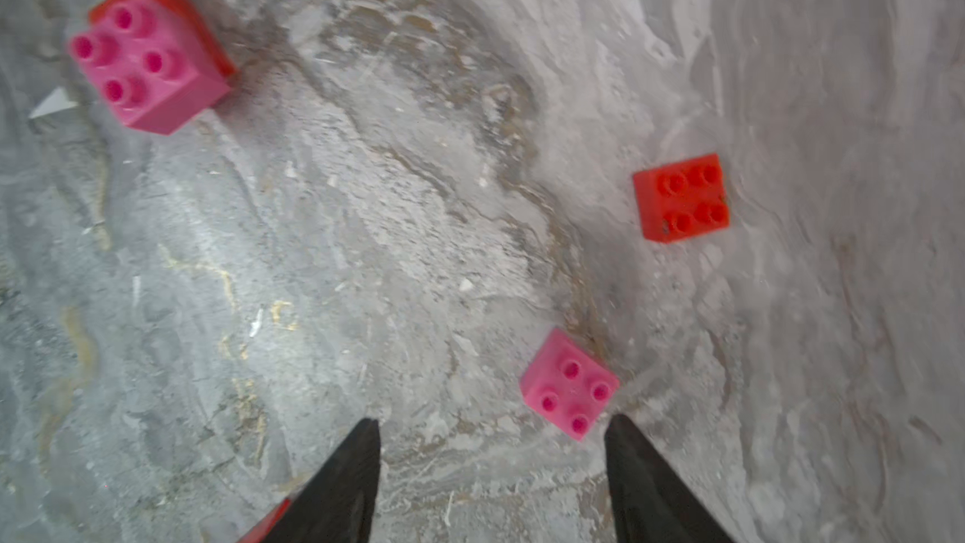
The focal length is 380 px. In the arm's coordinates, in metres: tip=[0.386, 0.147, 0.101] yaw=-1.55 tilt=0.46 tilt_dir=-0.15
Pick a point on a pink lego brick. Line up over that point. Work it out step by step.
Pink lego brick: at (569, 387)
Going straight down, the gripper lands at: (484, 332)
Gap right in the image ≈ 0.037 m
Gap up in the image ≈ -0.018 m
Image right, in the arm's axes = (cos(yaw), sin(yaw)) = (cos(-1.55), sin(-1.55)) = (0.021, -1.000)
Image up, in the arm's axes = (-sin(yaw), cos(yaw)) = (1.000, 0.021)
Move = gap right × image right + gap up × image up = 0.037 × (0.021, -1.000) + (-0.018) × (1.000, 0.021) = (-0.017, -0.037) m
New position = tip + move = (0.386, 0.147) + (-0.017, -0.037) = (0.369, 0.110) m
Distance to move = √((-0.017)² + (-0.037)²) = 0.041 m
Lined up to begin with (within 0.02 m)? 0.041 ≥ 0.02, so no
